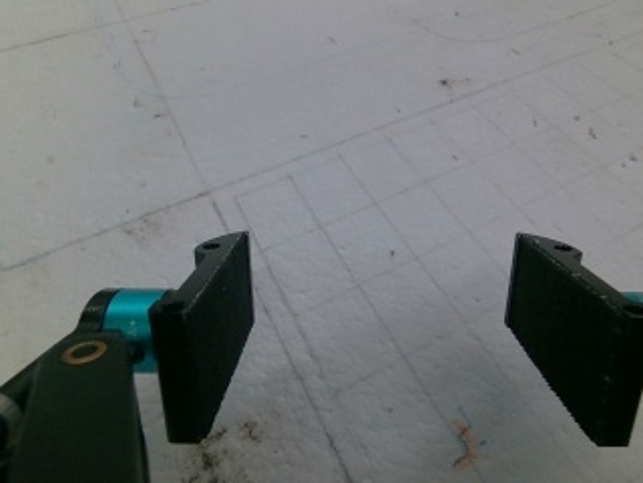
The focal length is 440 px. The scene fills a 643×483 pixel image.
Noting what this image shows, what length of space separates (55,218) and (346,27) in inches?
5.92

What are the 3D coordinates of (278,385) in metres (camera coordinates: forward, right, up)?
(0.111, -0.011, -0.036)

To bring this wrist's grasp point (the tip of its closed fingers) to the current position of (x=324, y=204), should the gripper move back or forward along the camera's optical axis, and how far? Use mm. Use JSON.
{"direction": "forward", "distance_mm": 32}

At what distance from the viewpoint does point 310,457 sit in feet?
0.33

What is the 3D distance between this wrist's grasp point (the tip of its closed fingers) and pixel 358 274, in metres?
0.02

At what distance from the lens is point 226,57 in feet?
0.64

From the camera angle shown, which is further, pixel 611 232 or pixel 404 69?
pixel 404 69

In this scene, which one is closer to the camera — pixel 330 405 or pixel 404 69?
pixel 330 405

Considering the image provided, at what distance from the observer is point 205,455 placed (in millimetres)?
102

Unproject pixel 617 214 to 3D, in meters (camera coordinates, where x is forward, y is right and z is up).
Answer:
(0.138, 0.097, 0.009)

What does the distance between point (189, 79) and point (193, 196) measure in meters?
0.07

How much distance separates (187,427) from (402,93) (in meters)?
0.15

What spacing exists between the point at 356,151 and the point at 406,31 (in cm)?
8.6

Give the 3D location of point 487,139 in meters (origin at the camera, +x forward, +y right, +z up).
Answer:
(0.160, 0.062, 0.038)

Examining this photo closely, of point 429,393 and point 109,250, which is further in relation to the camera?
point 109,250

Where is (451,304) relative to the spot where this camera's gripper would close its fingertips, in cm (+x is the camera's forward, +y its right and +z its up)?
(0.9, 2.2, -1.0)

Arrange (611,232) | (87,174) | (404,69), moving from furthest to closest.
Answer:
(404,69) > (87,174) > (611,232)

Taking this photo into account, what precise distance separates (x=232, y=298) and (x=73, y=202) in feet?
0.31

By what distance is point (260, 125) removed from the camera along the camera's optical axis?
0.552ft

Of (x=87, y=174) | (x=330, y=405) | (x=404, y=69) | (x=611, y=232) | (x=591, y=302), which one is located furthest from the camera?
(x=404, y=69)

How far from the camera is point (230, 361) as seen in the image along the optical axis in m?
0.09

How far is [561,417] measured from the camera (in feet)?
0.34

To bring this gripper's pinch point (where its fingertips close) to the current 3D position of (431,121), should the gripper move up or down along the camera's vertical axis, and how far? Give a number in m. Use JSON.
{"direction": "up", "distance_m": 0.054}

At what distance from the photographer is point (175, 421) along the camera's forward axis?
0.229ft

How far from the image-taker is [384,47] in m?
0.20

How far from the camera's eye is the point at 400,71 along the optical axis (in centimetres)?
18.6

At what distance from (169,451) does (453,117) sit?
0.15 meters
